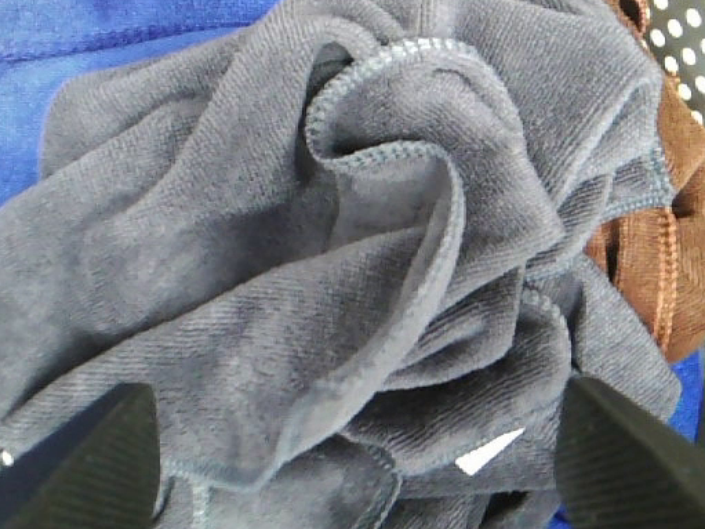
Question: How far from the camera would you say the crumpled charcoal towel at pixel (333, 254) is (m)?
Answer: 0.175 m

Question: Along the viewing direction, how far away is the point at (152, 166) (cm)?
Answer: 18.0 cm

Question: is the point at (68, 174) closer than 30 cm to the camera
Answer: yes

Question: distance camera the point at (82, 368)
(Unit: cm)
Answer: 18.4 cm

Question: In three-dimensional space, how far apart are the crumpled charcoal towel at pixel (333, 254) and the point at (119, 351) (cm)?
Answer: 6.2 cm

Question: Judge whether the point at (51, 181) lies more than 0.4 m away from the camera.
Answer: no

